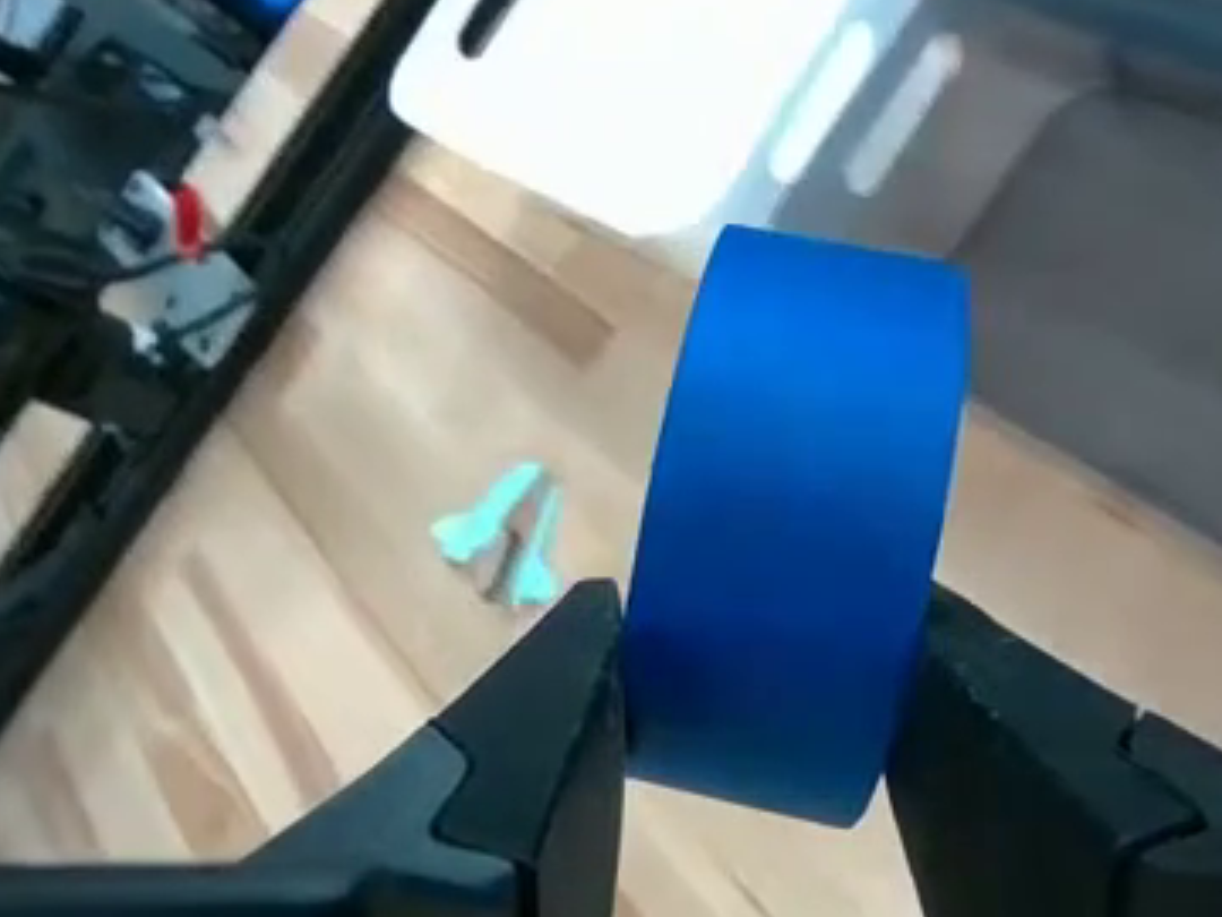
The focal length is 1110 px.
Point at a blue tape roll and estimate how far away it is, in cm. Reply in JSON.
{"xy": [819, 385], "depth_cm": 9.5}
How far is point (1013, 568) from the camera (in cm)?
34.2
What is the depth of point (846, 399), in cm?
9.4
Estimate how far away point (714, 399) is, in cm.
9.5
